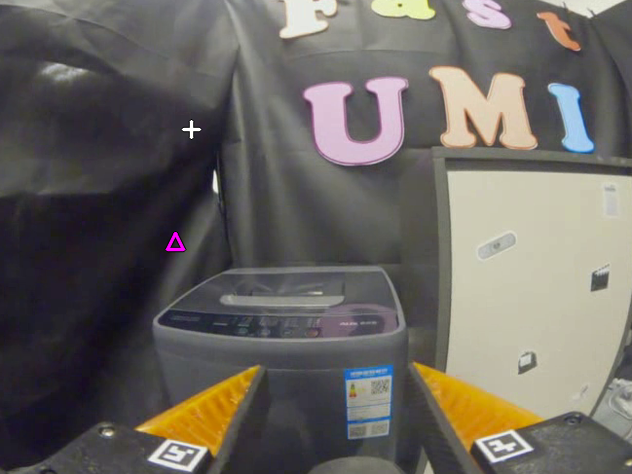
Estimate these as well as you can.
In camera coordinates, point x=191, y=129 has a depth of 54 cm.
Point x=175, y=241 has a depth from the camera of 55 cm.
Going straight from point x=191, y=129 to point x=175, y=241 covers 24 cm.
